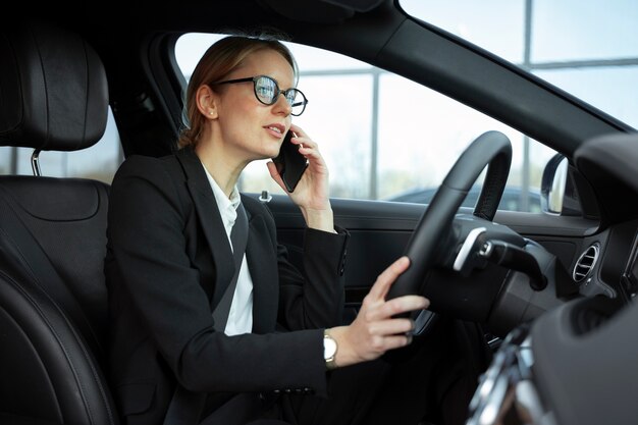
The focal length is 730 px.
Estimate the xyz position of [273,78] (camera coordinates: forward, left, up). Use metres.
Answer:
(1.53, 0.09, 0.28)

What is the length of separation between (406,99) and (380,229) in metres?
3.75

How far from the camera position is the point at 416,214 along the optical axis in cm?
226

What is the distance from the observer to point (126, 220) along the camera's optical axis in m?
1.33

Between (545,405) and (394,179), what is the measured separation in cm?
631

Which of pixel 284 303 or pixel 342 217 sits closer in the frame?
pixel 284 303

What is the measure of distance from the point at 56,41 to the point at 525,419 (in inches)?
54.4

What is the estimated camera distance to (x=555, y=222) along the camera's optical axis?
2.04 metres

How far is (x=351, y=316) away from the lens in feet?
7.04

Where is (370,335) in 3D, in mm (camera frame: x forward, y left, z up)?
(1133, -80, -191)

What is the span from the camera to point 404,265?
1113mm

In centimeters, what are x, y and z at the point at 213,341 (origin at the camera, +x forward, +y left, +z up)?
(124, 18, -22)

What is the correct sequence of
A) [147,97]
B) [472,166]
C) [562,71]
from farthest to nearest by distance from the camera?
1. [562,71]
2. [147,97]
3. [472,166]

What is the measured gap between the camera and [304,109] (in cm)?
161

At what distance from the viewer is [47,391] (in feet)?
4.37

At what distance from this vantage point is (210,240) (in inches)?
55.1

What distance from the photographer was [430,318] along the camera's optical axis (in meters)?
1.51

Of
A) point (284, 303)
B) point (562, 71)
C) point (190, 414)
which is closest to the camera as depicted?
point (190, 414)

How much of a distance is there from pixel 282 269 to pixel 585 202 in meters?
0.82

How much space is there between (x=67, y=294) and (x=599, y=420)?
49.5 inches

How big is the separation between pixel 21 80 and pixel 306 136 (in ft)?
2.02

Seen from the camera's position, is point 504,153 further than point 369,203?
No
